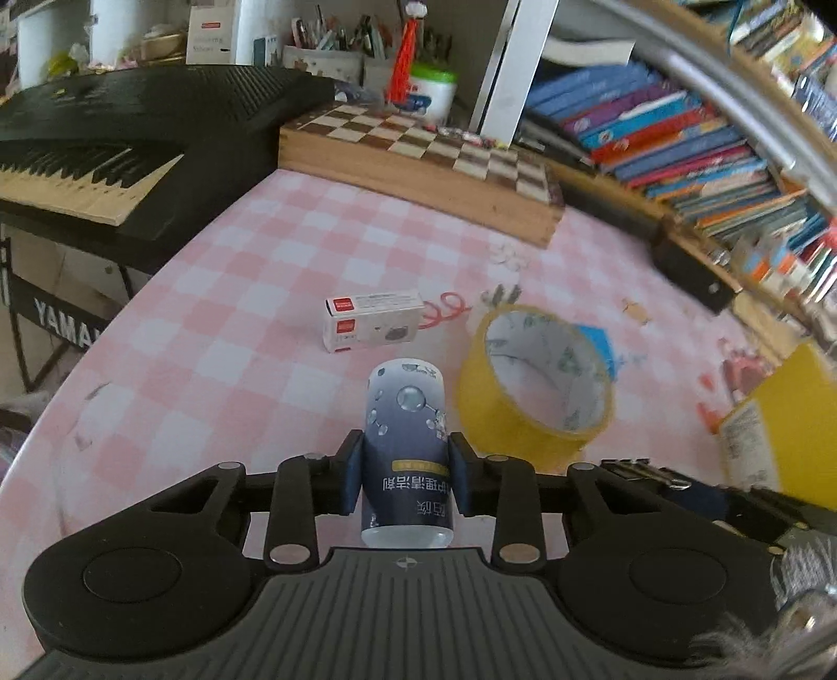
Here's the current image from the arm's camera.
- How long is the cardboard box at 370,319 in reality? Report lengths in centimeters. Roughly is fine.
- 6 cm
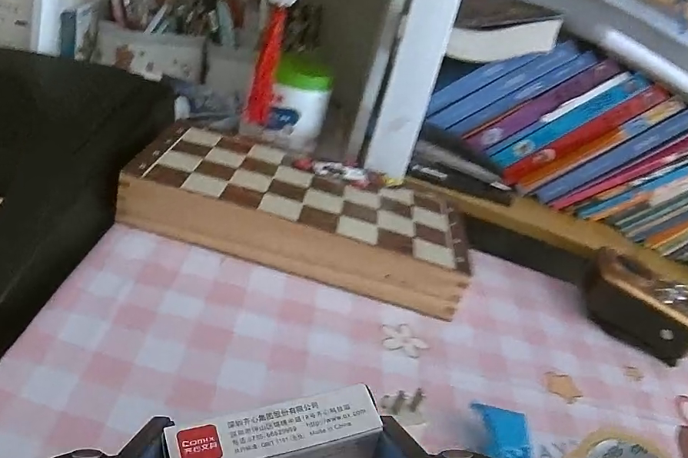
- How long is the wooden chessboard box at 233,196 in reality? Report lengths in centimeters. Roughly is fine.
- 28 cm
